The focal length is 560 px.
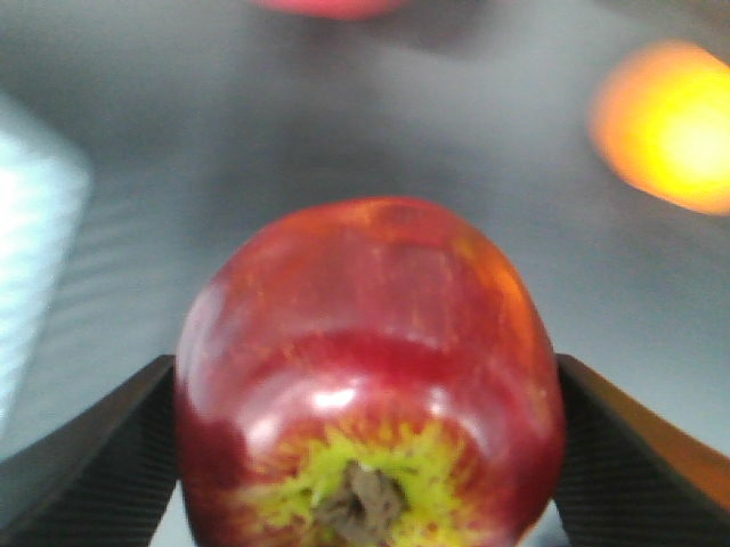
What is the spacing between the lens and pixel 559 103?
371 mm

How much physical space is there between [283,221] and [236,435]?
4.6cm

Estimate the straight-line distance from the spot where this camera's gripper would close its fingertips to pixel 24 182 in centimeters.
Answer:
19.6

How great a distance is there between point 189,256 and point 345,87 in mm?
150

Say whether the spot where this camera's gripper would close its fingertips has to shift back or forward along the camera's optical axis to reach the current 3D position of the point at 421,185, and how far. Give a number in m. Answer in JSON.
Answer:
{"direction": "forward", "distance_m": 0.244}

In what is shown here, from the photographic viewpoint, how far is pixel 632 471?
0.084 meters

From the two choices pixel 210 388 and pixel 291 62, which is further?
pixel 291 62

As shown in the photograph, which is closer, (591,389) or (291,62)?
(591,389)

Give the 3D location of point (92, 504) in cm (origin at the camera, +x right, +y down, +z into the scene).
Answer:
(-3.8, 3.4, 7.8)

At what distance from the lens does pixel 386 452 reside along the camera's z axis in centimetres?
8.6

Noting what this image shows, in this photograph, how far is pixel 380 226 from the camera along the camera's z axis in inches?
4.21

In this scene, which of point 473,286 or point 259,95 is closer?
point 473,286

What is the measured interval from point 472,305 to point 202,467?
0.173 ft

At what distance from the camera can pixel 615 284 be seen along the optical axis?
35.3cm

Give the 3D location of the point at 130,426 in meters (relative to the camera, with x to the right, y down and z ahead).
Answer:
(-0.038, 0.027, 0.090)

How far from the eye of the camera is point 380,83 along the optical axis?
1.226ft

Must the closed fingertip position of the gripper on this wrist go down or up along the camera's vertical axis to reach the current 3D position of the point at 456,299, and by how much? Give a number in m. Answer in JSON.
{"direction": "up", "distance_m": 0.023}

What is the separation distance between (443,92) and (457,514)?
0.322 metres

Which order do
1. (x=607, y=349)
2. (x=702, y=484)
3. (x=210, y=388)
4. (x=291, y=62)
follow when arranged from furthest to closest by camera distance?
(x=291, y=62), (x=607, y=349), (x=210, y=388), (x=702, y=484)

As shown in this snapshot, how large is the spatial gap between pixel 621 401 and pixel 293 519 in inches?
2.26

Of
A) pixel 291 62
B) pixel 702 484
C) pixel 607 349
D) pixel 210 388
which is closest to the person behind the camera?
pixel 702 484

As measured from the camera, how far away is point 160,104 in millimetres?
374

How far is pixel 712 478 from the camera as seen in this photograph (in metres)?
0.074

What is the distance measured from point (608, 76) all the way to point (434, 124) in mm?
118

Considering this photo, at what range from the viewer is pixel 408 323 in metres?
0.088

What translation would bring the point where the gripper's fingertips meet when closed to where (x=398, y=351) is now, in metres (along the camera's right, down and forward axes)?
(0.004, -0.016, -0.035)

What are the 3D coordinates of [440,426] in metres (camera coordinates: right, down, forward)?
(0.011, 0.026, 0.085)
